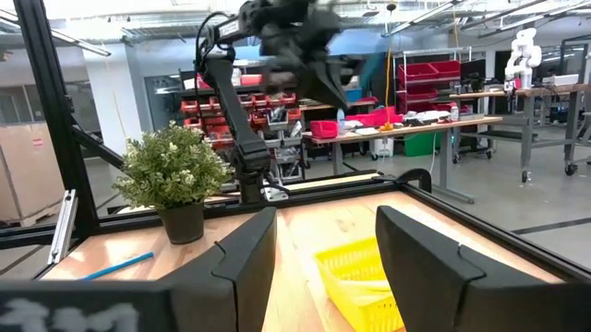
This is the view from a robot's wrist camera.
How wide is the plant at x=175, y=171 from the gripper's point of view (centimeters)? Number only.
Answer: 17.7
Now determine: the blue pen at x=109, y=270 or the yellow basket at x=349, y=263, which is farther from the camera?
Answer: blue pen
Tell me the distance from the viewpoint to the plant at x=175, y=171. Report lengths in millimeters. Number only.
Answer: 503
